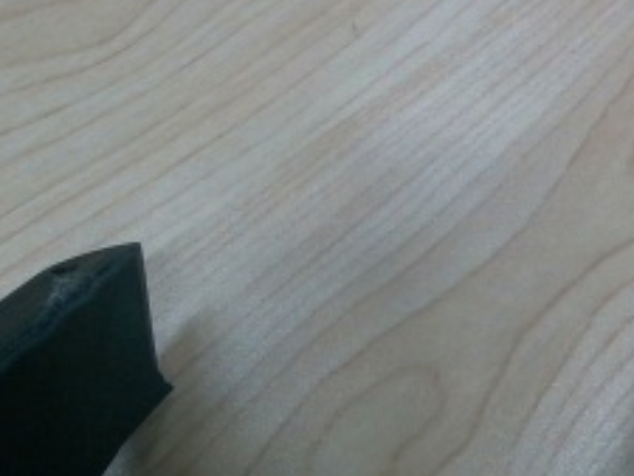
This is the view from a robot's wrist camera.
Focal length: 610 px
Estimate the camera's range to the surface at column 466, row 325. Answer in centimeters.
9.4 centimeters, roughly.
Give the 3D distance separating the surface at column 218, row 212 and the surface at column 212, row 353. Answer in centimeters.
Best guess: 2.5 centimeters.
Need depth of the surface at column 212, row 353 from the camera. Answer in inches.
Looks like 3.8 inches.
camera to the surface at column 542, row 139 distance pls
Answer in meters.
Around 0.108 meters.
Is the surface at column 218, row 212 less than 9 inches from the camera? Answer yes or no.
Yes
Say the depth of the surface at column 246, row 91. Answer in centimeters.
Close to 12.0 centimeters.
